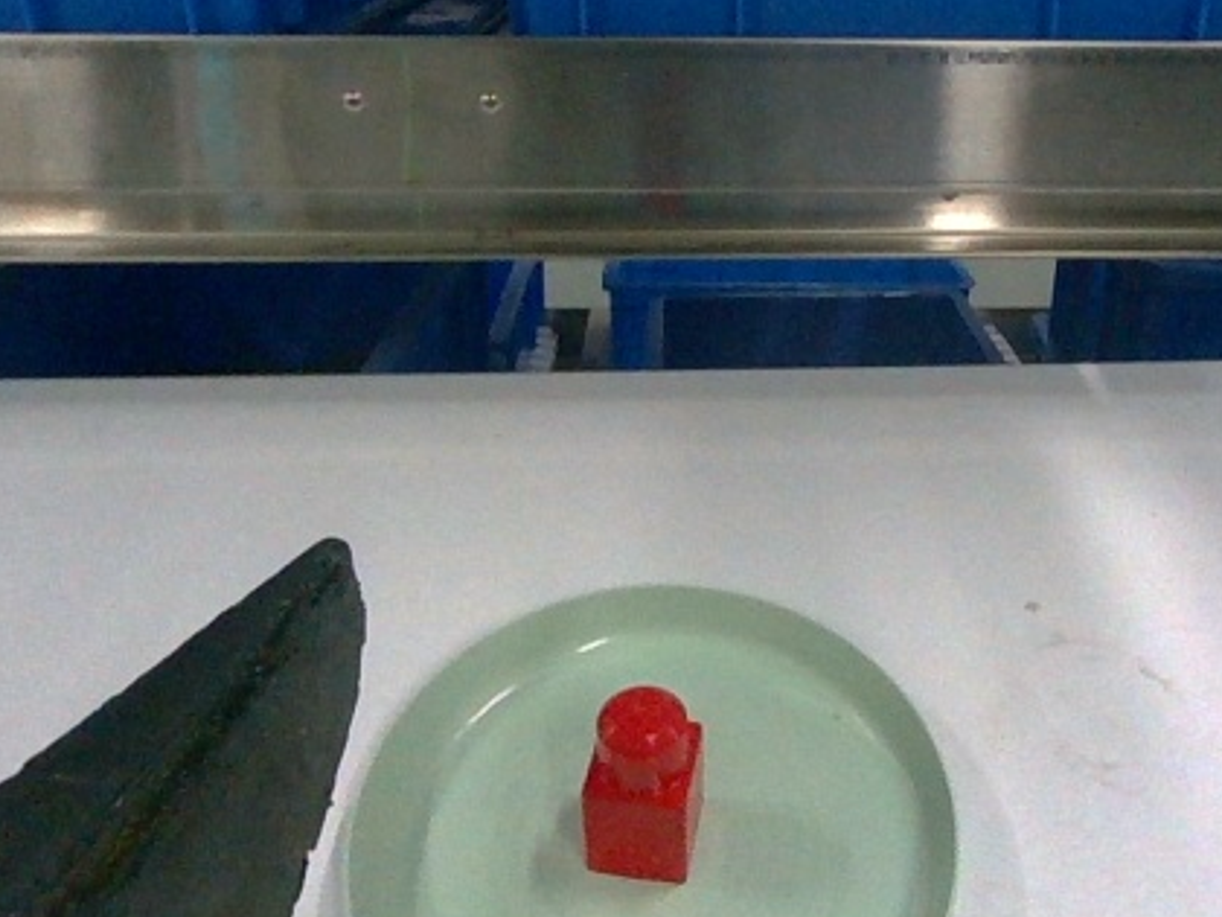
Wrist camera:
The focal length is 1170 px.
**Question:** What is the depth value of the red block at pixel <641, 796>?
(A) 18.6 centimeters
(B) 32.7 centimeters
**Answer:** B

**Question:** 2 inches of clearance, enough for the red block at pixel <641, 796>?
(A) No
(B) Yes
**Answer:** B

